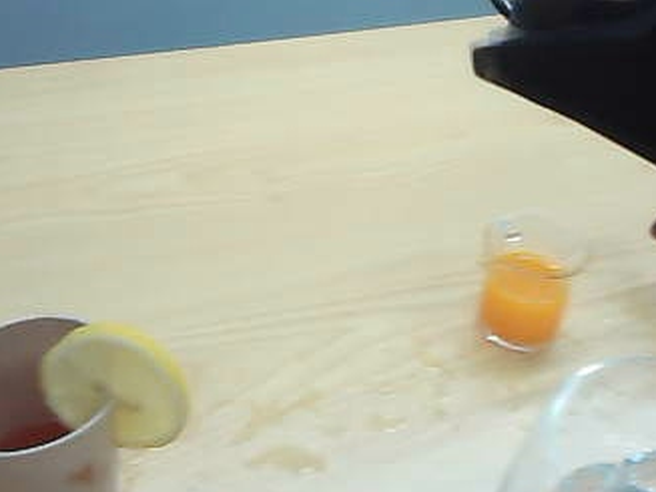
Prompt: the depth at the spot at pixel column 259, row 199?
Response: 63.2 cm, roughly.

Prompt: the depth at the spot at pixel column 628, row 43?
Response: 27.2 cm, roughly.

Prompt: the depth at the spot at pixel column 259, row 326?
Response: 53.4 cm, roughly.

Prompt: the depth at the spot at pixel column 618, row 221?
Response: 63.6 cm, roughly.

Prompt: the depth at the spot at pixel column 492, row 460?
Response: 46.6 cm, roughly.

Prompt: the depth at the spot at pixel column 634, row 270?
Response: 59.4 cm, roughly.

